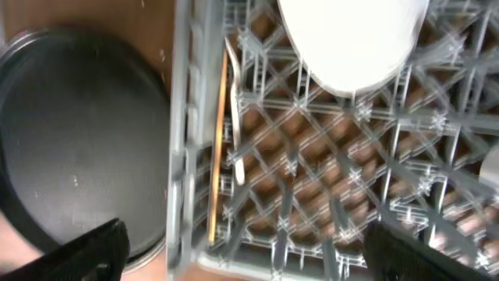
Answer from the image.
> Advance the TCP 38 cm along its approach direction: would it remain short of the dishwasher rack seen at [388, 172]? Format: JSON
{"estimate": false}
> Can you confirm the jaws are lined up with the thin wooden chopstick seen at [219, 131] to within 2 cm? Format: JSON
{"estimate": false}
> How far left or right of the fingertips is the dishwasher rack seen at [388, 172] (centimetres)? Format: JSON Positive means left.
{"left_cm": -15.3}
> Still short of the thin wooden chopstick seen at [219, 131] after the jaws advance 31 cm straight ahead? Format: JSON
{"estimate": false}
